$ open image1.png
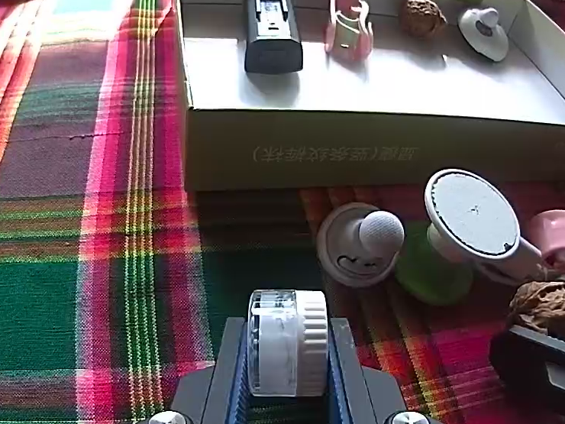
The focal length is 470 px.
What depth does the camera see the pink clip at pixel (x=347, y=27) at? 22.8 centimeters
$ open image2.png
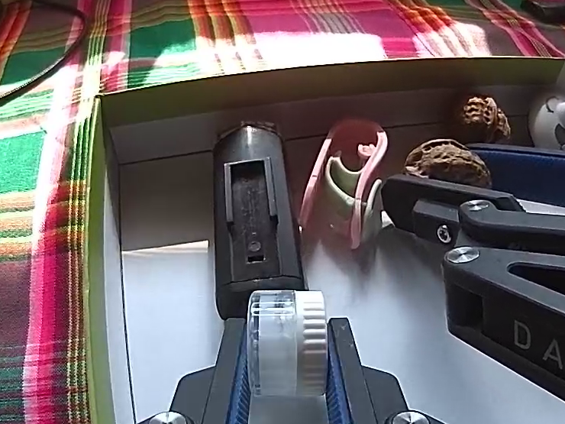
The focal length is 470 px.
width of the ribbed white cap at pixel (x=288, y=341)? 1.9 centimeters
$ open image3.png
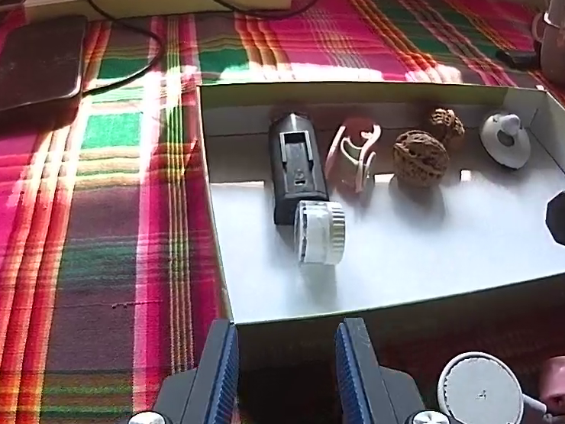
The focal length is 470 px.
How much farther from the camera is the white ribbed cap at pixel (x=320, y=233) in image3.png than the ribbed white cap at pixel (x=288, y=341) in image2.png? 8.7 centimeters
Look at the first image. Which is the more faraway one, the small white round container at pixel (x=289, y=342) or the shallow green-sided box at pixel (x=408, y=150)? the shallow green-sided box
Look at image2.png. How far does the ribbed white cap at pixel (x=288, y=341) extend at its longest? 2.7 centimeters
